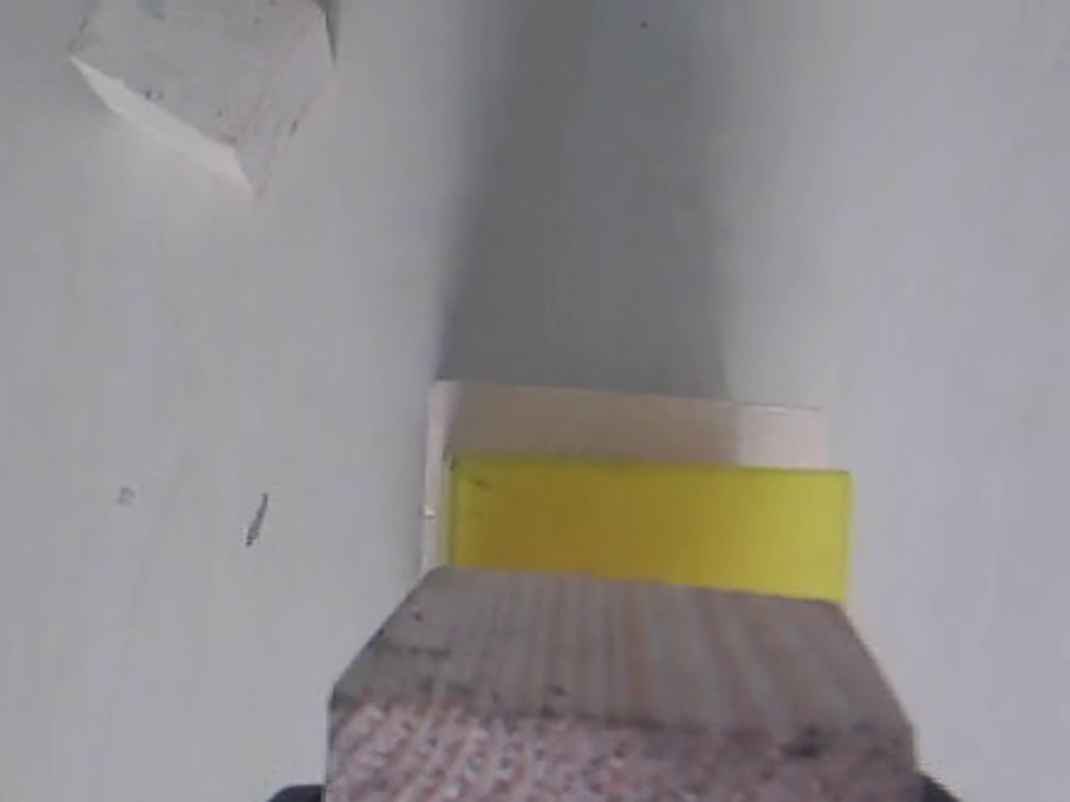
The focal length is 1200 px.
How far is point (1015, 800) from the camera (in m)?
0.336
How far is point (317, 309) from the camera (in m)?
0.307
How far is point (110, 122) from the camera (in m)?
0.300
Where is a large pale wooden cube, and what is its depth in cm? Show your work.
Position in the image: (215, 78)
Endpoints: (98, 94), (317, 94)
Apparent span = 317 - 98 = 219 px
Real span ≈ 5.0 cm
Distance = focal length · real span / apparent span = 1200 · 5.0 / 219 = 27.4 cm
